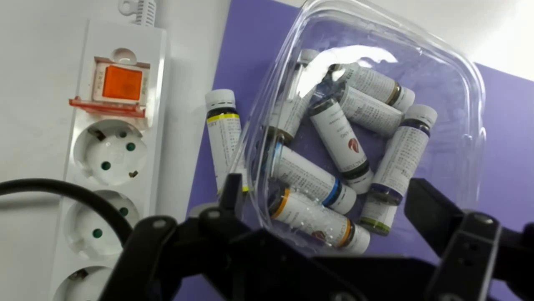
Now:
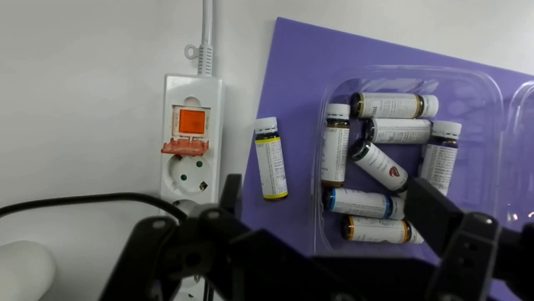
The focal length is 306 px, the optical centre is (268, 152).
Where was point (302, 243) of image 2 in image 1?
hidden
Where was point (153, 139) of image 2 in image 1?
[64, 118]
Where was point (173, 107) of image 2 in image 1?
[96, 62]
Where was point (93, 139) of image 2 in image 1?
out of view
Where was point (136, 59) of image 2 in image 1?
[51, 17]
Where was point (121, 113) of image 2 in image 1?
[20, 83]
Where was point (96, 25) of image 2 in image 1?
out of view
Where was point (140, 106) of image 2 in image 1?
[50, 76]
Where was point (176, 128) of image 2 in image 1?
[98, 91]
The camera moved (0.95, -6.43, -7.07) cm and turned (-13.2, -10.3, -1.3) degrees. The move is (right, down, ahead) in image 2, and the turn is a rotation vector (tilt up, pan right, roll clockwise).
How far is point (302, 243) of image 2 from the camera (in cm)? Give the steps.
In image 1: hidden, so can't triangulate
Estimated depth: about 31.4 cm
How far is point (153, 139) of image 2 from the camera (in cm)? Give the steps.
In image 1: (64, 118)
Lens distortion: small
With the camera's turn undone = (64, 118) rotated by (13.2, 10.3, 1.3) degrees = (129, 46)
Parallax in y = 46 - 139 = -93 px
Pixels from centre = 46 - 152 = -106 px
Depth = (focal length * move down - pixels from centre * move ahead) / parallax = (306 * (-6.43) - (-106) * (-7.07)) / (-93) = (-1967.58 - 749.42) / (-93) = -2717 / (-93) = 29.2 cm
